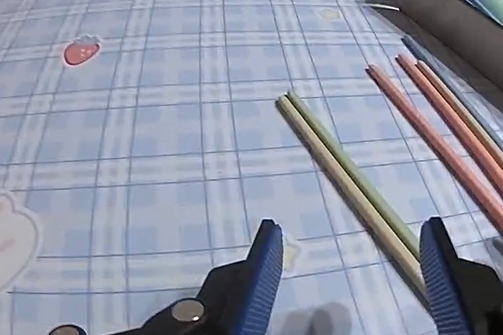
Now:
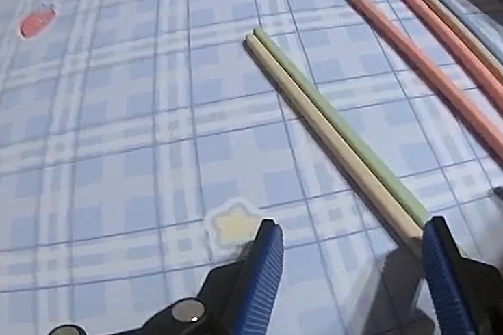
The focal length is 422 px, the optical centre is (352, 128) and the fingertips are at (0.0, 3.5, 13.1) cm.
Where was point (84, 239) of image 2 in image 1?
[140, 254]
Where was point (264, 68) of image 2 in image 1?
[293, 125]
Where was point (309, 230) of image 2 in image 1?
[337, 260]
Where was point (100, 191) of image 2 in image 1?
[154, 214]
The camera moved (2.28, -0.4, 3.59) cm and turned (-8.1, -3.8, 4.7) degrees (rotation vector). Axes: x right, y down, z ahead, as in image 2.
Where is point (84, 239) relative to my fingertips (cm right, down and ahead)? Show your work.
Match in image 1: (140, 254)
Lens distortion: too large to triangulate
Depth by eye: about 12.1 cm
Right of the camera: about -9.3 cm
Down from the camera: about 3.9 cm
Offset = (right, down, depth) - fingertips = (-9.3, 3.9, 12.1) - (0.0, 3.5, 13.1) = (-9.3, 0.4, -1.0) cm
Between the fingers? no
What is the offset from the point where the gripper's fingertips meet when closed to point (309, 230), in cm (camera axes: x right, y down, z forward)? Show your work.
Match in image 1: (337, 260)
Lens distortion: small
Corrected for the turn = (337, 260) rotated by (8.1, 3.8, -4.7) degrees = (373, 197)
Parallax in x = 373 - 309 = 64 px
Pixels from centre = 373 - 352 = 21 px
Depth = (focal length * move right - pixels from centre * move ahead) / parallax = (422 * 2.28 - 21 * 3.59) / 64 = (962.16 - 75.39) / 64 = 886.77 / 64 = 13.9 cm
Right of the camera = (x - centre x) * depth / focal length = (309 - 352) * 13.9 / 422 = -1.4 cm
Down from the camera = (y - centre y) * depth / focal length = (230 - 128) * 13.9 / 422 = 3.4 cm
Offset = (right, down, depth) - fingertips = (-1.4, 3.4, 13.9) - (0.0, 3.5, 13.1) = (-1.4, -0.1, 0.8) cm
Between the fingers? maybe
